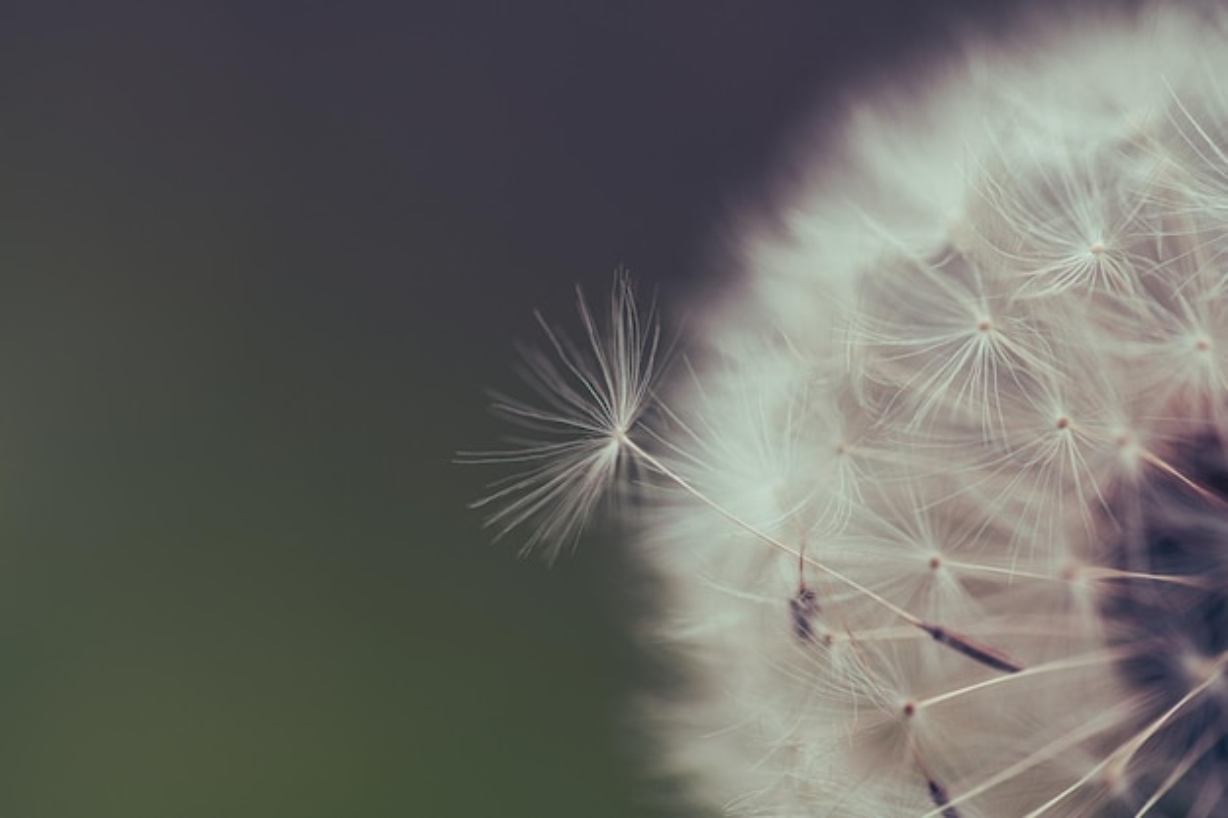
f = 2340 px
Estimate the true distance between the dandelion seed at pixel column 575, row 422 and the thin seed stem at pixel column 897, row 611.
1.1 centimeters
Between the point at column 968, row 579 and the point at column 942, row 308, how far is it?
0.8 centimeters
Report the point-to-point distance between the point at column 889, row 167 and the point at column 1142, row 291.
1.2 centimeters
how far away is the thin seed stem at pixel column 897, row 611 from the camera in this shot
[A] 2.7 centimeters
[B] 1.3 centimeters
[C] 0.6 centimeters
[D] 5.9 centimeters
[D]
